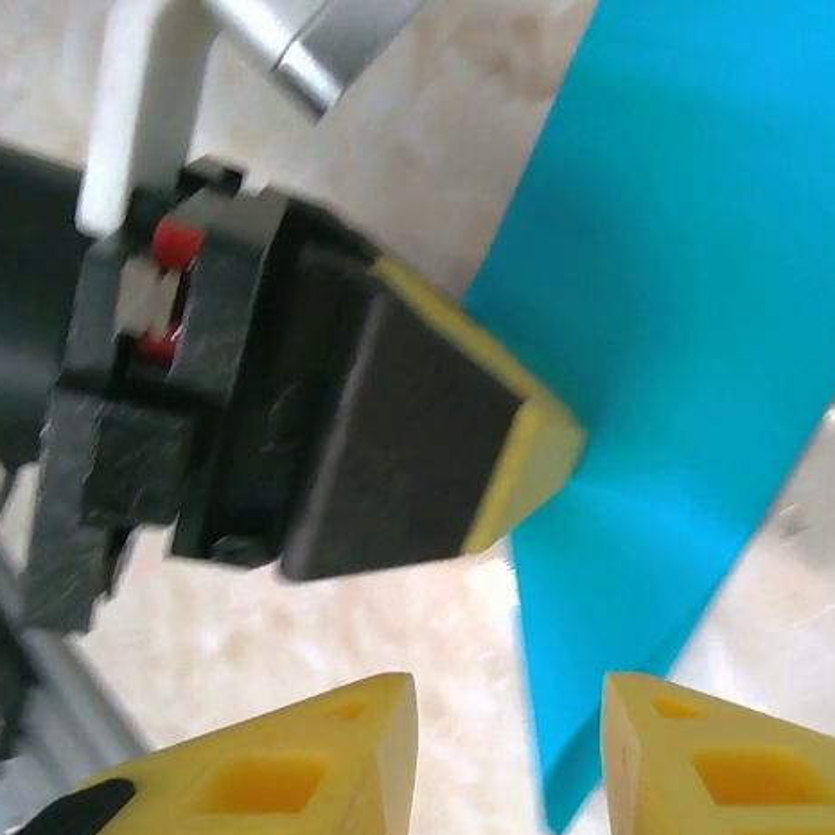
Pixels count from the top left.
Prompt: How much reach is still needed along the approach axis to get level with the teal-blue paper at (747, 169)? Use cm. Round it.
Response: 9 cm

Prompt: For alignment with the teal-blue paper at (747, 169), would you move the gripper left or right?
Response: Right

